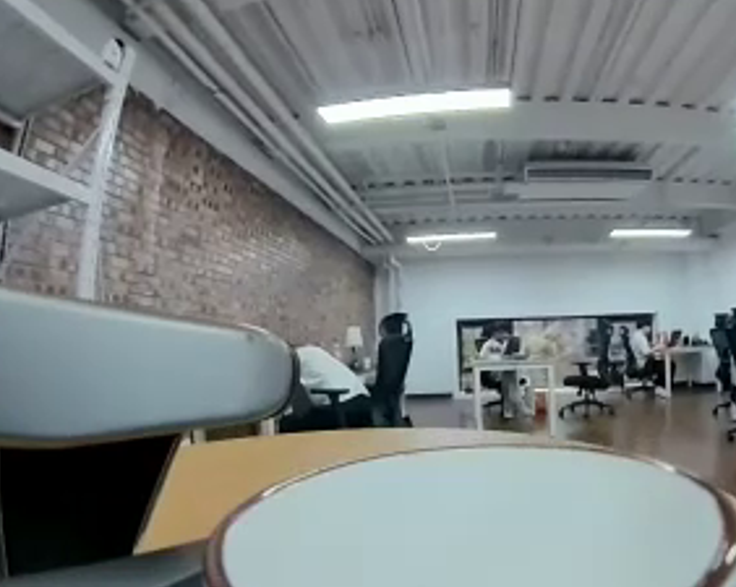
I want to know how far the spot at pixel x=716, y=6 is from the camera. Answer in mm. Approximately 1345 millimetres.
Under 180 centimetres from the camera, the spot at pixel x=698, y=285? no
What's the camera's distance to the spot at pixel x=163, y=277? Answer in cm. 209 centimetres.
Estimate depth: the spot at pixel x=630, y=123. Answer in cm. Somewhere near 240 centimetres.
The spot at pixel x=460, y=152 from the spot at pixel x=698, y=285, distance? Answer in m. roughly 2.97 metres
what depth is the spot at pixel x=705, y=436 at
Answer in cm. Roughly 203 centimetres.
